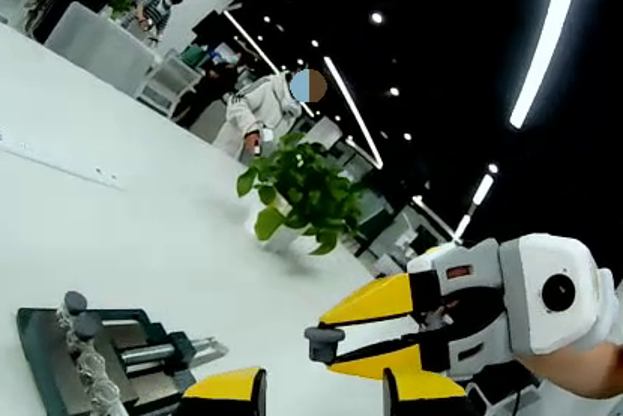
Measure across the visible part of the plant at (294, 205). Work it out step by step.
Actual span ≈ 24.9 cm
Edges: (263, 239), (332, 166)
Span in the image = √((332 − 263)² + (239 − 166)²) = 100 px
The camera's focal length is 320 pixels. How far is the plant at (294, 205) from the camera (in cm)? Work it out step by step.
Depth = focal length × actual span / span in the image = 320 × 24.9 / 100 = 79.7 cm
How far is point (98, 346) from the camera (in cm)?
18.0
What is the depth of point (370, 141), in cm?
567.4
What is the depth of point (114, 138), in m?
0.567
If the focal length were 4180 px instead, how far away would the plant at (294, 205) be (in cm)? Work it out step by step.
Depth = focal length × actual span / span in the image = 4180 × 24.9 / 100 = 1040.8 cm
